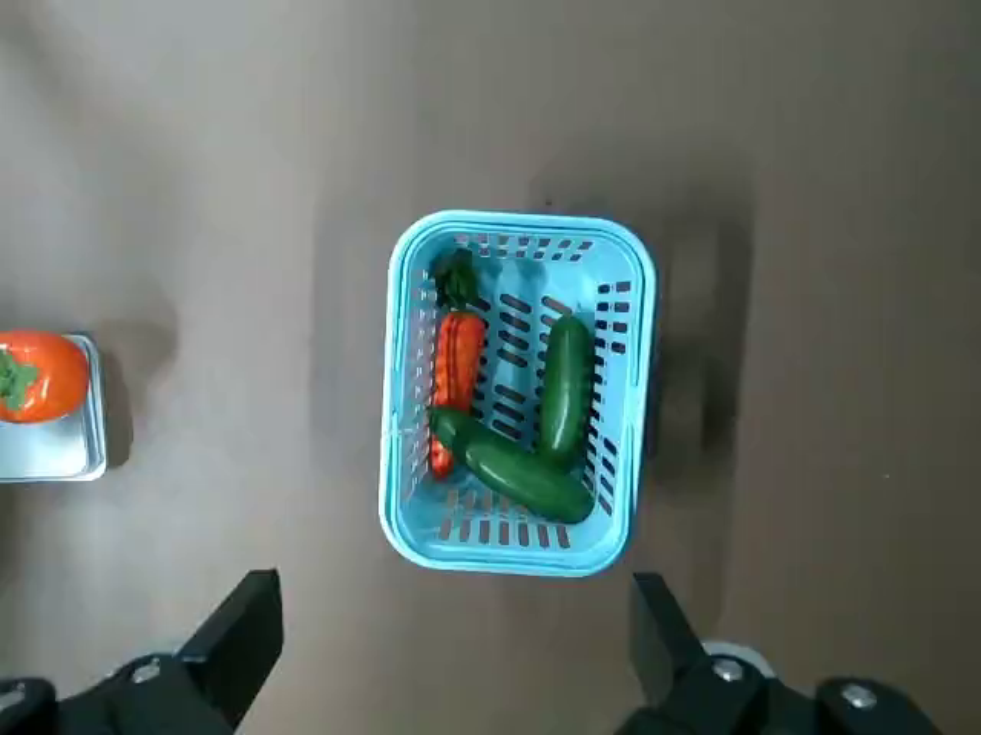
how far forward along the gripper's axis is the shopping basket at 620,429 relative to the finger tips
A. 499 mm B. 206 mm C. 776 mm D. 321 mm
D. 321 mm

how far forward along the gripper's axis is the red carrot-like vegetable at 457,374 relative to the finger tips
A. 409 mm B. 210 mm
A. 409 mm

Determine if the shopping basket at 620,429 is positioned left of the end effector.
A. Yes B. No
B. No

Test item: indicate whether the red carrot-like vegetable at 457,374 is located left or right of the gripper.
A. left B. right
A. left

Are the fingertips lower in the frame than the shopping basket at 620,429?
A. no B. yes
B. yes

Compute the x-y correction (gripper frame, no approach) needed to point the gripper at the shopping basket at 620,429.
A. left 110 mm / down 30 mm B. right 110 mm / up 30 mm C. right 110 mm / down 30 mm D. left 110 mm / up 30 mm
C. right 110 mm / down 30 mm

